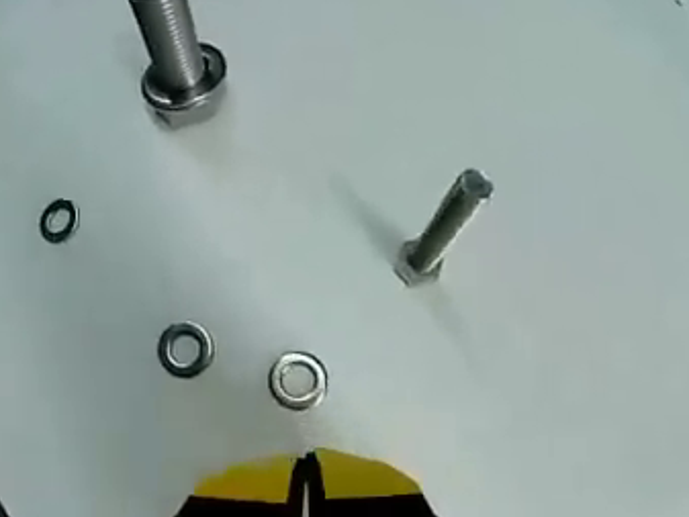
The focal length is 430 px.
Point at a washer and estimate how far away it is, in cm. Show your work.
Location: (293, 362)
Opposite edges: (298, 352), (298, 409)
Span in pixels = 409 - 352 = 57 px
Physical span ≈ 1.9 cm
Depth = focal length · physical span / span in pixels = 430 · 1.9 / 57 = 14.3 cm
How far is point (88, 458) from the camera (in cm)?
13.4
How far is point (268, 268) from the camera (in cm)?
15.3
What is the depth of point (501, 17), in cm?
19.3
